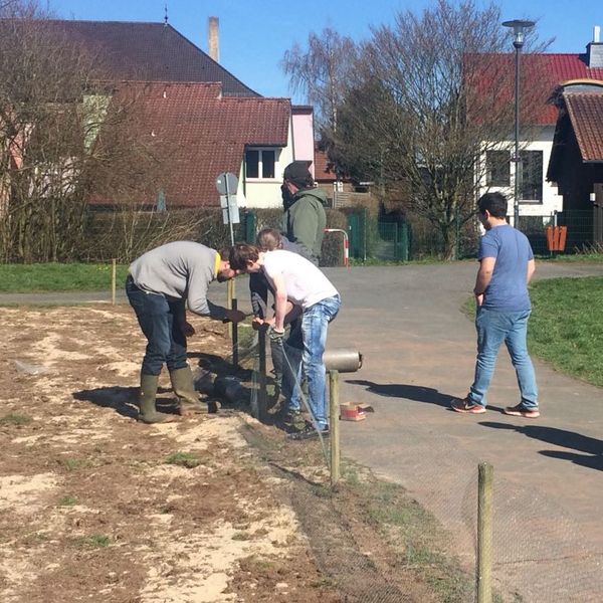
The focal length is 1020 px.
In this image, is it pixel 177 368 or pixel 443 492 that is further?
pixel 177 368

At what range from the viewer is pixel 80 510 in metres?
5.88

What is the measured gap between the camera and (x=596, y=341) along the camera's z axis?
41.4ft

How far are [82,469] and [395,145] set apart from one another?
24359 millimetres

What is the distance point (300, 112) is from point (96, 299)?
45207 mm

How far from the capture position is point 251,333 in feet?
38.7

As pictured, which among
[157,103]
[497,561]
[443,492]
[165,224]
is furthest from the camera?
[157,103]

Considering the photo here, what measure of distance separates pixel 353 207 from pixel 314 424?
92.6ft

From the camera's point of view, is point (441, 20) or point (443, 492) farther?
point (441, 20)

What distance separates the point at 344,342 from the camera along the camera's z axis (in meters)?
12.3

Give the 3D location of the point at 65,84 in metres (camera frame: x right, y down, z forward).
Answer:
(-6.20, -5.69, 26.78)

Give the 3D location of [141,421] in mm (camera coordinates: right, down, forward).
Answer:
(-1303, 976, 8281)

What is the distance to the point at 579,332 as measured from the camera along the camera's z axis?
13.3 meters

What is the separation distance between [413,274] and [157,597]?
1788 centimetres

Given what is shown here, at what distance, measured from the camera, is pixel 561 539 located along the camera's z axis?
5148 mm

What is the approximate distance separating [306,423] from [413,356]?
401 cm

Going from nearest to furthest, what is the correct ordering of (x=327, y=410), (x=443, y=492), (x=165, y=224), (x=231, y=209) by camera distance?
(x=443, y=492), (x=327, y=410), (x=231, y=209), (x=165, y=224)

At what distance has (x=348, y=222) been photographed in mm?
30406

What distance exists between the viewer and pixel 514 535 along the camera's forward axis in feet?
17.0

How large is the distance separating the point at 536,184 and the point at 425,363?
25161mm

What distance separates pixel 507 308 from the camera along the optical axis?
8039 millimetres

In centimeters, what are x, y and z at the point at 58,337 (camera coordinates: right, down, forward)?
(-305, 45, 1282)

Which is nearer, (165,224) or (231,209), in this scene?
(231,209)
